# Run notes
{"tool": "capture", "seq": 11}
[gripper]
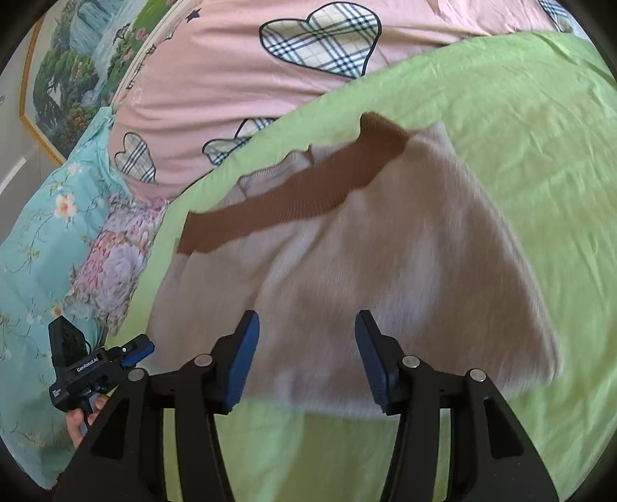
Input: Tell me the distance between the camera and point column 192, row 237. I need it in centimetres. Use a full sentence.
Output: The camera is separated from point column 192, row 237 by 37.7 cm.
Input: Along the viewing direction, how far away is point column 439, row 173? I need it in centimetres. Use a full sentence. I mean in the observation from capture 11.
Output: The distance between the lens and point column 439, row 173 is 15.2 cm.
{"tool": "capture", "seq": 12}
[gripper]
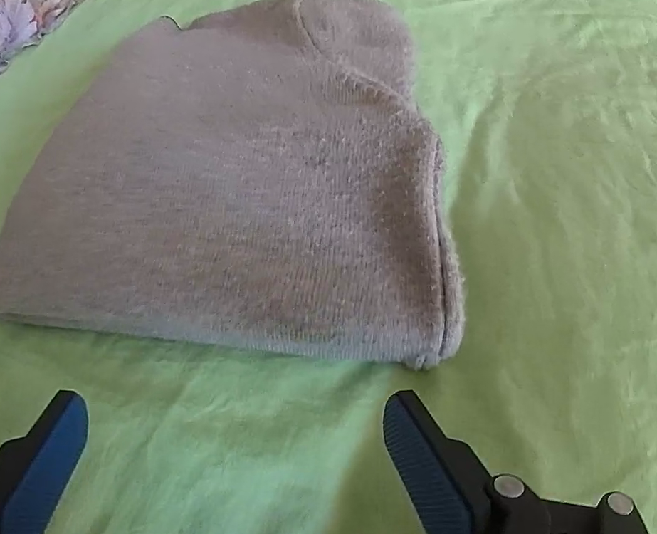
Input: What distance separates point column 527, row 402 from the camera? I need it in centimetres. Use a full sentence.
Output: In camera coordinates, point column 527, row 402 has a depth of 14.8 cm.
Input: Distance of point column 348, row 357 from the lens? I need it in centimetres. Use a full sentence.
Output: Point column 348, row 357 is at a depth of 17.0 cm.
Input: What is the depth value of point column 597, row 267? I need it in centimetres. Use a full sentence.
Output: The z-distance from the camera to point column 597, row 267 is 17.5 cm.
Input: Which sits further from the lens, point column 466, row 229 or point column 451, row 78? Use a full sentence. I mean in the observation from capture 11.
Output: Out of point column 451, row 78 and point column 466, row 229, the one further from the camera is point column 451, row 78.
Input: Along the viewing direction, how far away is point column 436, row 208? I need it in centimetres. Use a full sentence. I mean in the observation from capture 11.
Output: Measured from the camera, point column 436, row 208 is 14.4 cm away.
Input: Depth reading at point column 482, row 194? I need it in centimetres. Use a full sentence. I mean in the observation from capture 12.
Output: Looking through the camera, point column 482, row 194 is about 22.9 cm away.
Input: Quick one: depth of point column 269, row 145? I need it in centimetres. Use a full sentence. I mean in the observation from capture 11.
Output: Seen from the camera, point column 269, row 145 lies at a depth of 41.2 cm.
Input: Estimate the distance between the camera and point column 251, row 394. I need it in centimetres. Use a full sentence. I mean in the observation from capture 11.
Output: Measured from the camera, point column 251, row 394 is 17.4 cm away.
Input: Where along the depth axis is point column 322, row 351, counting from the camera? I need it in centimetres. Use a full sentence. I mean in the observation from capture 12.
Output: The distance between the camera and point column 322, row 351 comes out to 16.8 cm.
